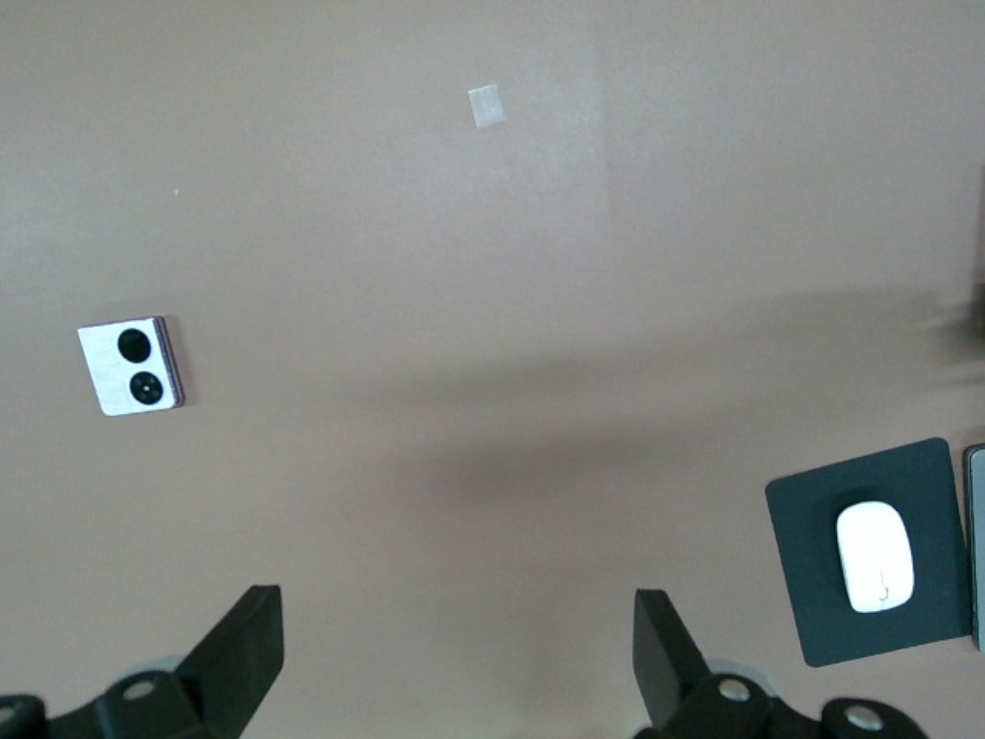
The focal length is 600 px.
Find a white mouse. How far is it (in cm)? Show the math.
Pixel: (874, 556)
Opposite edges: (840, 563), (910, 549)
Apparent size = √((910 - 840)² + (563 - 549)²) = 71 px
Real size ≈ 6.0 cm
Distance = focal length × real size / apparent size = 600 × 6.0 / 71 = 50.7 cm
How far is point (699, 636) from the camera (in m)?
0.58
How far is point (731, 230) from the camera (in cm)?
49.3
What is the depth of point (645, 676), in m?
0.14
